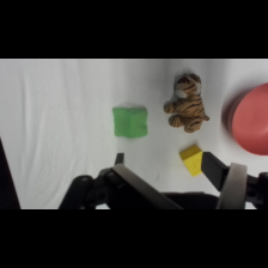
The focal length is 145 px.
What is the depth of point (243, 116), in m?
0.38
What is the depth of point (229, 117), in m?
0.36
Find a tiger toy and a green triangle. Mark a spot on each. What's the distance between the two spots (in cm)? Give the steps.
Tiger toy: pixel (187, 102), depth ≈ 33.6 cm
Green triangle: pixel (129, 121), depth ≈ 36.8 cm
Gap across the image ≈ 14.1 cm
Depth gap = 36.8 - 33.6 = 3.2 cm
Straight-line distance = √(gap across the image² + depth gap²) = √(14.1² + 3.2²) = 14.5 cm
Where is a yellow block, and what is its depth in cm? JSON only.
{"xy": [191, 159], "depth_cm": 37.7}
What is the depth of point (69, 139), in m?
0.44
